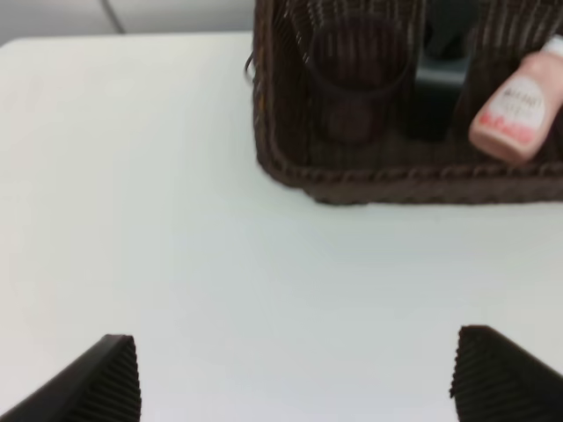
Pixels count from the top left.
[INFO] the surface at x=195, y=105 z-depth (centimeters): 51.4
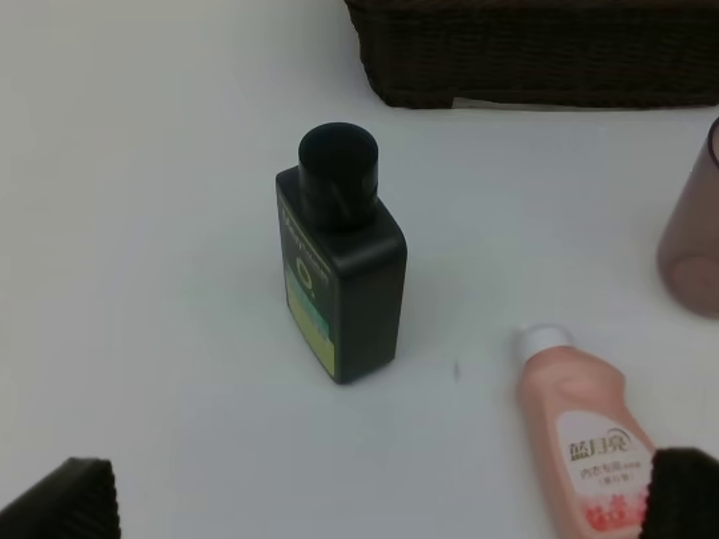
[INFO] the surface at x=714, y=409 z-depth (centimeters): 42.2
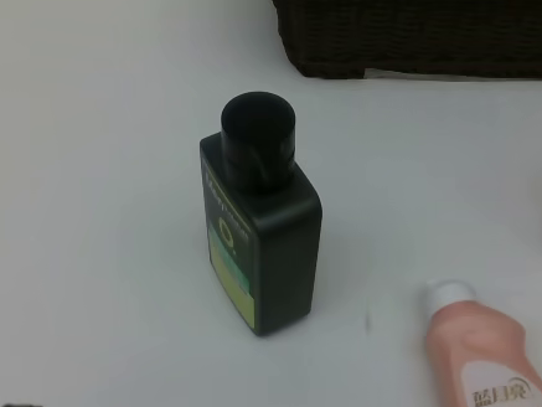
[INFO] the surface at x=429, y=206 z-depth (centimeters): 48.2
